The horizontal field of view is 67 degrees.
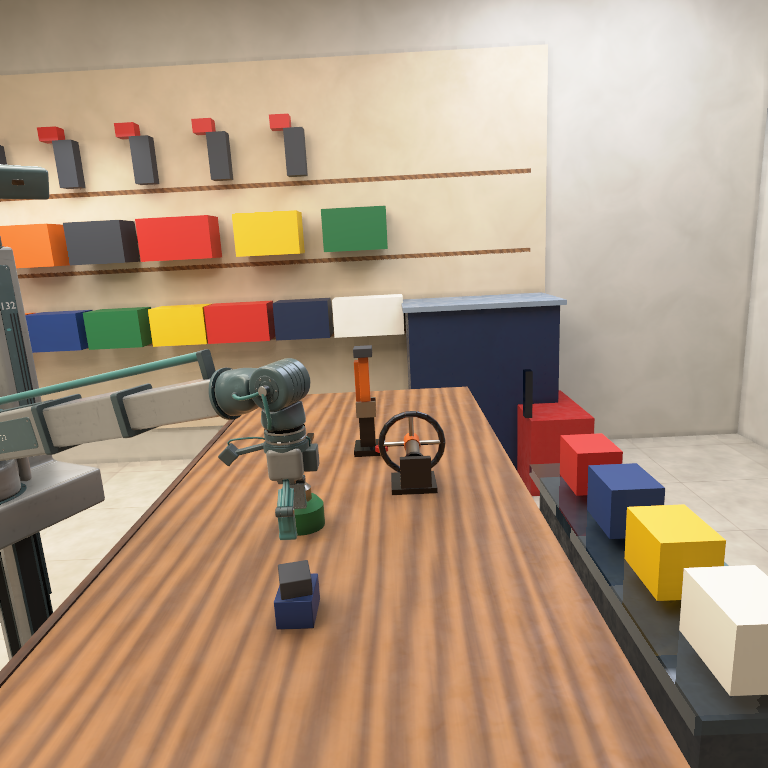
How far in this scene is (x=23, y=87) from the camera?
3.66 meters

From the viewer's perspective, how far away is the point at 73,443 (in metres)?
1.05

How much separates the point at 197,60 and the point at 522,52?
2.03m

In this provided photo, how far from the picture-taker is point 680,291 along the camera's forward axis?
3.96 metres

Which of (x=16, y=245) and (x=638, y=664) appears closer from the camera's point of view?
(x=638, y=664)

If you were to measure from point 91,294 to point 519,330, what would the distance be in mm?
2853

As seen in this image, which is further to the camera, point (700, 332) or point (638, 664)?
point (700, 332)

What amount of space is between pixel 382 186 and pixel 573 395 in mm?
1954

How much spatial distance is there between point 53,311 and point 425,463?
3.68 metres

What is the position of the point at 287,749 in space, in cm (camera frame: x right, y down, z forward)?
(-11.6, 43.8, 69.8)

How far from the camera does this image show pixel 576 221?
3.86 m

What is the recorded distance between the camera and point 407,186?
3.79 metres

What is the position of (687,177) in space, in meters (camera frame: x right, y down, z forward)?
(1.977, -1.345, 3.790)

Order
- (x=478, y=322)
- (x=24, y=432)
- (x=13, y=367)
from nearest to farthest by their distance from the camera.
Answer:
(x=24, y=432) < (x=13, y=367) < (x=478, y=322)

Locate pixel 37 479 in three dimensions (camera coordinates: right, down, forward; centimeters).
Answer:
(-81.2, 22.4, 136.3)

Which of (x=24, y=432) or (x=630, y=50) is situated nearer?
(x=24, y=432)

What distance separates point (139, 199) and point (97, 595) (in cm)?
337.7

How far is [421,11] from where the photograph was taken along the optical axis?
3576mm

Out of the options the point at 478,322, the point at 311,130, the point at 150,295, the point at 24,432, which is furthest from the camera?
the point at 150,295

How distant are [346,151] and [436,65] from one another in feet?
2.49

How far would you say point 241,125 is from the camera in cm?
370.9

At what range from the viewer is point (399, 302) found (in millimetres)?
3703

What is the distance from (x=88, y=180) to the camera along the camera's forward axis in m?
3.79
